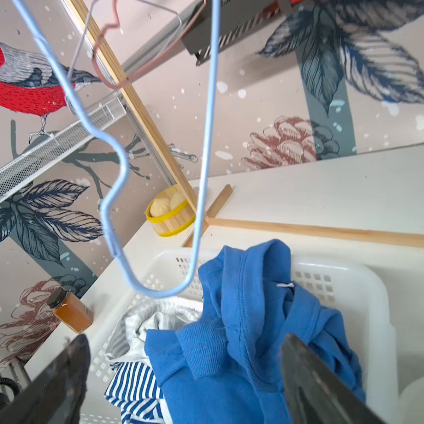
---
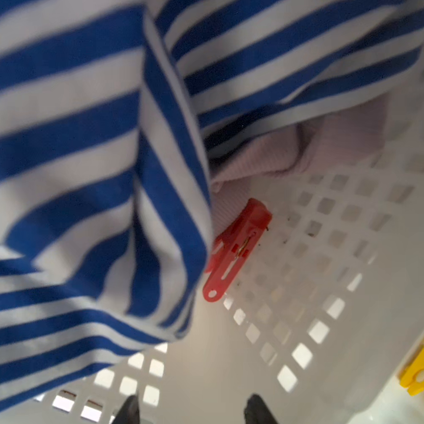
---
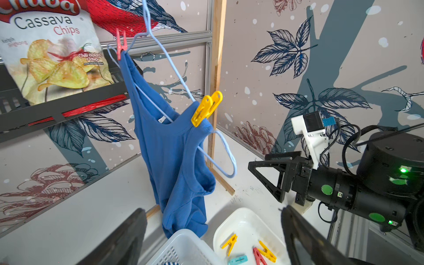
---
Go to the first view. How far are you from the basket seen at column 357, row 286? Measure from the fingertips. Approximately 0.234 m.
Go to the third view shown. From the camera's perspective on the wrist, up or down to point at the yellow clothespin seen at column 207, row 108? Up.
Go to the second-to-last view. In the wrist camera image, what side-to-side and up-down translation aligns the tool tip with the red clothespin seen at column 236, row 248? 0.024 m to the right; 0.018 m up.
